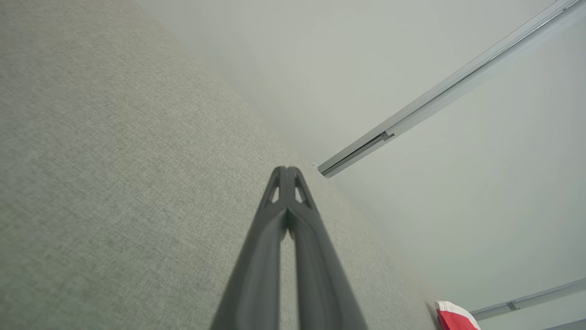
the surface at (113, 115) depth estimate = 19 cm
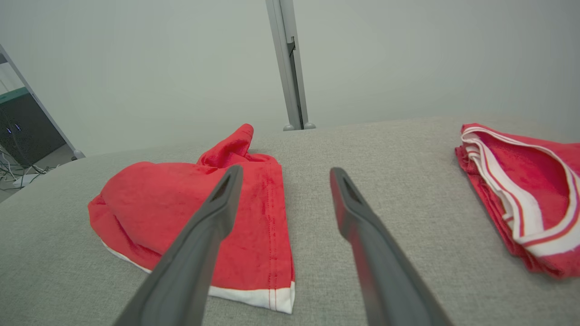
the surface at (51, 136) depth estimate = 170 cm
